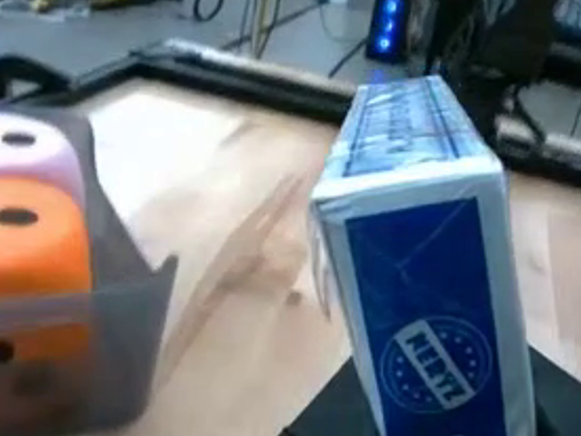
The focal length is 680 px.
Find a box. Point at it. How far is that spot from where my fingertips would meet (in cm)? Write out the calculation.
Where the fingertips would meet: at (444, 372), depth ≈ 11.0 cm
Box: at (409, 192), depth ≈ 6.9 cm
Ahead = object depth - fingertip depth = 6.9 - 11.0 = -4.1 cm
Right of the fingertips ≈ -0.7 cm
Down from the fingertips ≈ -2.5 cm
Total distance = √(ahead² + right² + down²) = √((-4.1)² + (-0.7)² + (-2.5)²) = 4.9 cm
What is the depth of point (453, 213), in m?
0.069
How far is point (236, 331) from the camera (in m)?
0.389
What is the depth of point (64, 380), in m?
0.281
